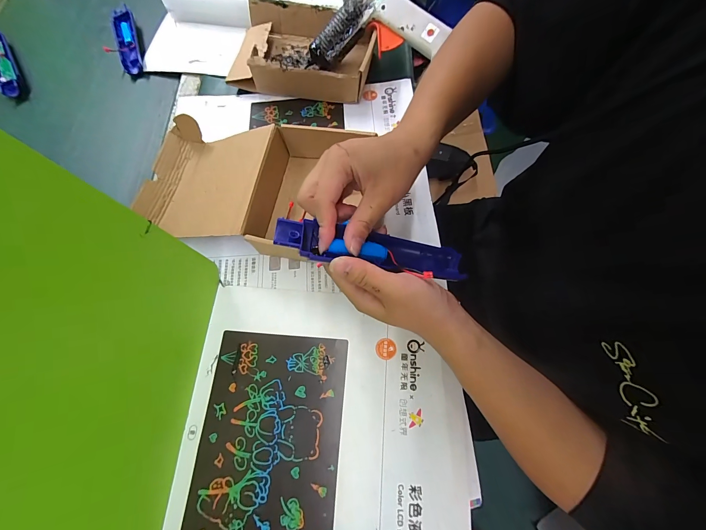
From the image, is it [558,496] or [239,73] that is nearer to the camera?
[558,496]

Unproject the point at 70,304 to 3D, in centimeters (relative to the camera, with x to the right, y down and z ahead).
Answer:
(-33.2, 4.6, 35.5)

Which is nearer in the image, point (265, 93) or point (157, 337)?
point (157, 337)

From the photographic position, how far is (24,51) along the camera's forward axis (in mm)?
527

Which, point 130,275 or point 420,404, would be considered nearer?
point 420,404

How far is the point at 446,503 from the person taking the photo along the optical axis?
28.5 centimetres

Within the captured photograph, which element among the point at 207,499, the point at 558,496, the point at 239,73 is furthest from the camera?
the point at 239,73

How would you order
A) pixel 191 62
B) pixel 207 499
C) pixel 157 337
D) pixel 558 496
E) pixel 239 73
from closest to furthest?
1. pixel 558 496
2. pixel 207 499
3. pixel 157 337
4. pixel 239 73
5. pixel 191 62

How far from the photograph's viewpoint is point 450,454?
30.1 centimetres

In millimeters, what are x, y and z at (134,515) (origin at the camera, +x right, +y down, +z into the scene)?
(-206, 236, 285)

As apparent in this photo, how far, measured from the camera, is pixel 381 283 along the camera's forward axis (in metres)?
0.230

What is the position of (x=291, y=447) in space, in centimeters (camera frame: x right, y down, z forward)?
(-6.3, 18.6, 30.9)

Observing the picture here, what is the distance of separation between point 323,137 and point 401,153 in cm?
17.8

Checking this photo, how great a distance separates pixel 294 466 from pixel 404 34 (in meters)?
0.558

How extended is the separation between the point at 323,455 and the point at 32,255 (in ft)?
1.276

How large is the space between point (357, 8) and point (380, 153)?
1.094ft

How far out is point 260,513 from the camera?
11.44 inches

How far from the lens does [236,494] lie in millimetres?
296

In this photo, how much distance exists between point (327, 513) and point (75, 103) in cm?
70.0

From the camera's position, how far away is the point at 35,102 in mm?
496

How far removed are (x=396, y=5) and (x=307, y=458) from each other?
0.579 metres

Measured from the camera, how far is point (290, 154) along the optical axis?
43.3cm

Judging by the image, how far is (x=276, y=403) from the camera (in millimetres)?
324
